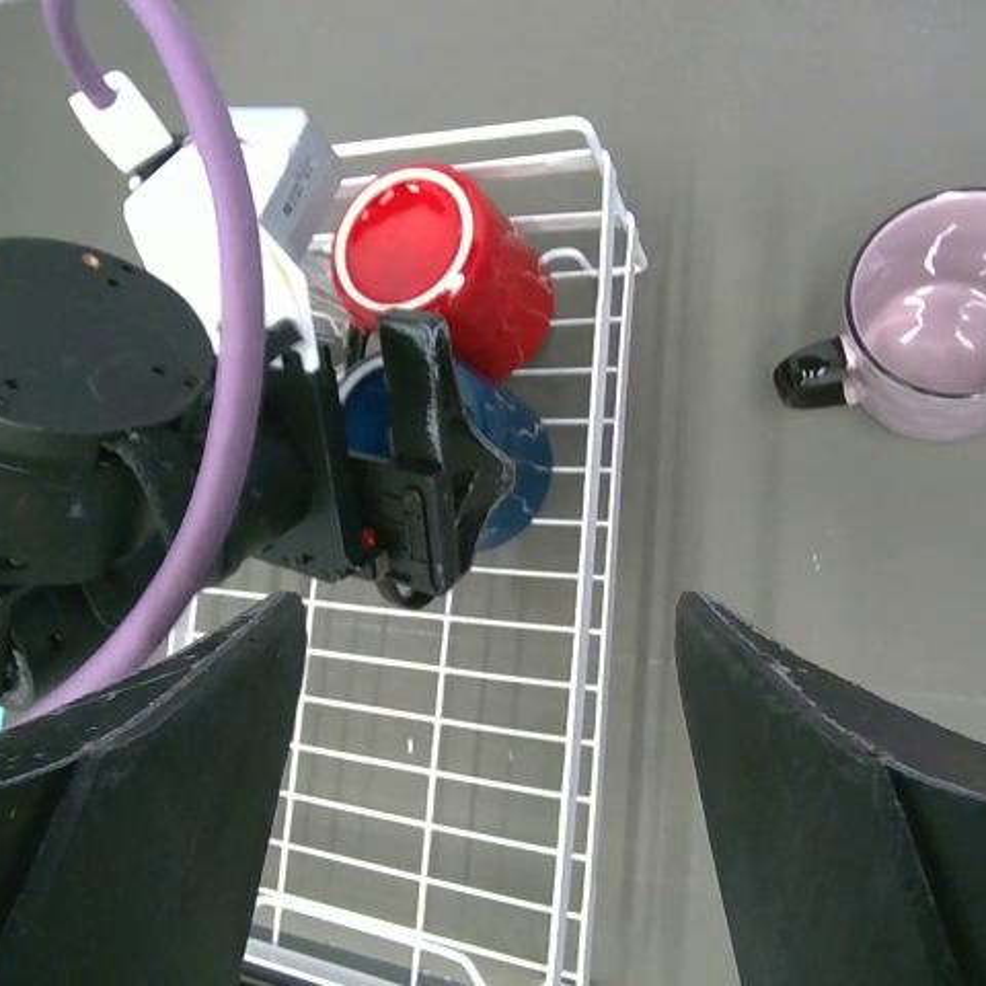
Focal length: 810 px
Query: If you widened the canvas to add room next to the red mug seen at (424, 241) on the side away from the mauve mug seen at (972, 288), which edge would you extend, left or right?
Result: left
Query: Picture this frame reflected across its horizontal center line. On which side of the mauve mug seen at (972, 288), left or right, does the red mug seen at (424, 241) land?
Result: left
